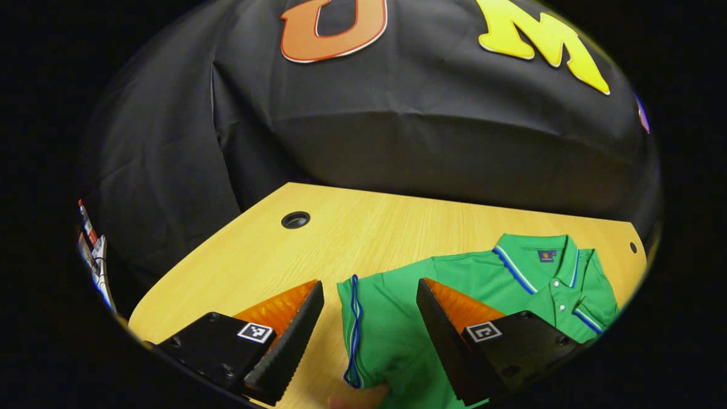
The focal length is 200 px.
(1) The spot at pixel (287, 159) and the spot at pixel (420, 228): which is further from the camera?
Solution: The spot at pixel (287, 159)
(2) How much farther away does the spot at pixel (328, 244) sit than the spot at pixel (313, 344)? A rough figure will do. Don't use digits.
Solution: One hundred twenty-five millimetres
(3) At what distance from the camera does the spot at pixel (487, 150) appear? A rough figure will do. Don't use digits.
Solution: Two hundred ninety-four millimetres
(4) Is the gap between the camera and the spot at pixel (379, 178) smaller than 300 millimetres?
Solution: No
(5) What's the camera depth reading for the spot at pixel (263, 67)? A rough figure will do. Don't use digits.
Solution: Three hundred thirty-four millimetres
